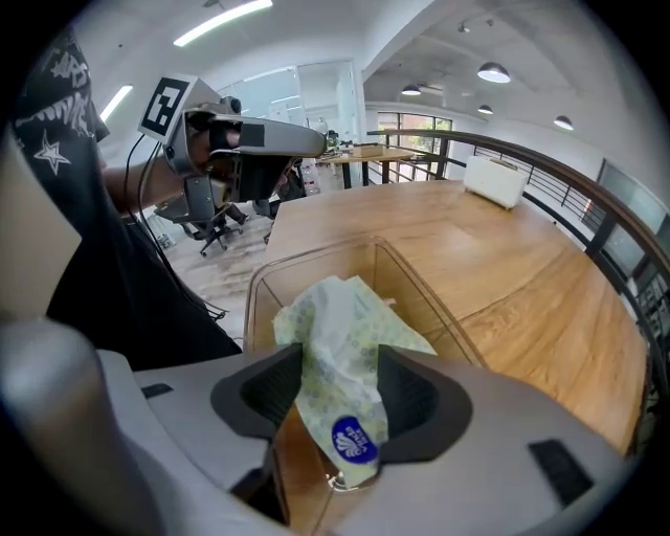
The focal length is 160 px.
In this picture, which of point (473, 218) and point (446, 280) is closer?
point (446, 280)

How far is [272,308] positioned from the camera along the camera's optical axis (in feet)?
0.785

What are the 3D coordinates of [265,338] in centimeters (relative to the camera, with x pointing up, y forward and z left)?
(-9.8, 20.4, 10.3)

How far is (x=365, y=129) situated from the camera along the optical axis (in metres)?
2.419

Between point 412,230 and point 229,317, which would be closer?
point 412,230

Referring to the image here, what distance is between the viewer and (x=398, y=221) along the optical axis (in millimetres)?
370

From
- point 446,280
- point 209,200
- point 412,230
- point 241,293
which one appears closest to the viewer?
point 209,200

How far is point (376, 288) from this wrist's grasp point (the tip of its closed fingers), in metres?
0.153

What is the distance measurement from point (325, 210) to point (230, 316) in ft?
4.233

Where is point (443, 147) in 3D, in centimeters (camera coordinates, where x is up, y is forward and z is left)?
(108.1, 103.2, -92.9)

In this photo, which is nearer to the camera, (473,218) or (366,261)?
(366,261)

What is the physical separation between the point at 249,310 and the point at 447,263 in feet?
1.168

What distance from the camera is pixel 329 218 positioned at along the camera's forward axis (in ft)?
1.379

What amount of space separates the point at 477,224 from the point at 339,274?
1.282ft

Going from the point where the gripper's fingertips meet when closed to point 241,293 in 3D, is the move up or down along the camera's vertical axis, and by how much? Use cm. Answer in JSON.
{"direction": "down", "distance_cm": 17.1}

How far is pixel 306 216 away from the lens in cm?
45.0

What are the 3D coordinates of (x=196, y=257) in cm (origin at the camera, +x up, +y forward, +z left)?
(20.0, 198.6, 220.2)

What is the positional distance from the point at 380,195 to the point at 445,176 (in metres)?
1.269

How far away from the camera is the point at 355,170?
310.6 cm

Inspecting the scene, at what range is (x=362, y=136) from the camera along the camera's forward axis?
2518 millimetres

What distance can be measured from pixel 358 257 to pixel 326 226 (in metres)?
0.144

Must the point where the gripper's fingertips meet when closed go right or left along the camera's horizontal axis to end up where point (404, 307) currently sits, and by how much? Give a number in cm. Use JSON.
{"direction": "right", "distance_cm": 10.2}

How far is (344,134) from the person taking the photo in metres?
2.611

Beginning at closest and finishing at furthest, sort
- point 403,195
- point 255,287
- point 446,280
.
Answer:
point 446,280 < point 255,287 < point 403,195

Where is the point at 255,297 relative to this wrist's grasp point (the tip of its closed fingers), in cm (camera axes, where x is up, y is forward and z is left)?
(0.4, 15.3, 13.7)

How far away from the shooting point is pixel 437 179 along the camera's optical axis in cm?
124.7

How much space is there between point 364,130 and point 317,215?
10.667 ft
